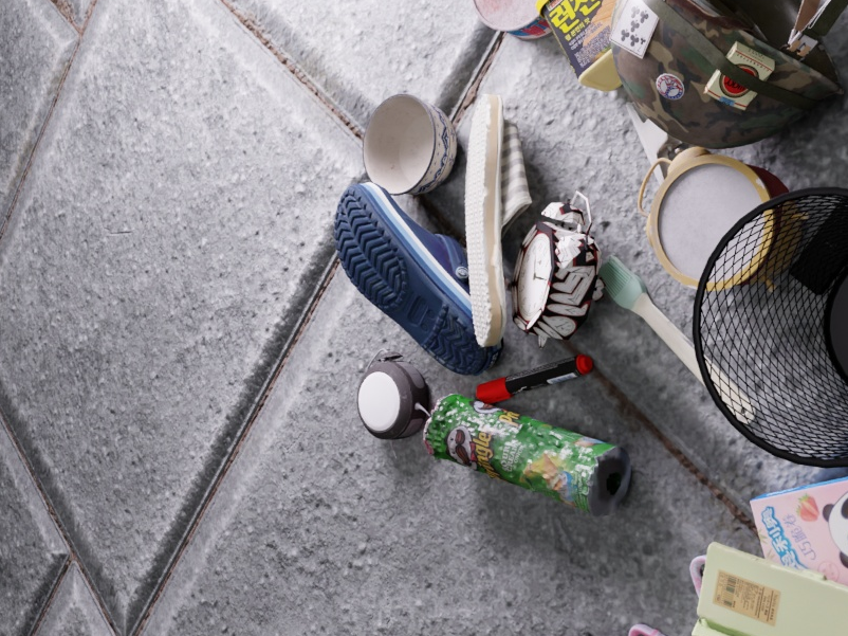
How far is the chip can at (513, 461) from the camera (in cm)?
99.1
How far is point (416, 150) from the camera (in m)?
1.083
